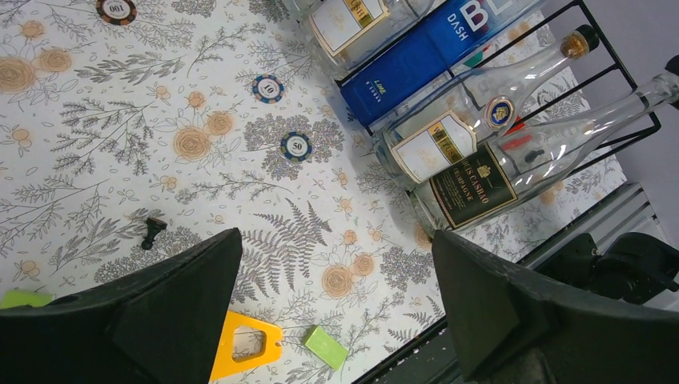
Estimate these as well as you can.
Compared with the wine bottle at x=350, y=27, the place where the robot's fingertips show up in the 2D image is lower.
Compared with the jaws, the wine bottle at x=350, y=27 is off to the right.
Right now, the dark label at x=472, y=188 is 29.2 centimeters from the gripper tips.
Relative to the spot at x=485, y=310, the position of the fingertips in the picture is higher.
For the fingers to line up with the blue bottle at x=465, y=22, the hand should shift 13.7 centimeters to the right.
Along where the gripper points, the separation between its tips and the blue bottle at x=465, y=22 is 30.1 centimeters.
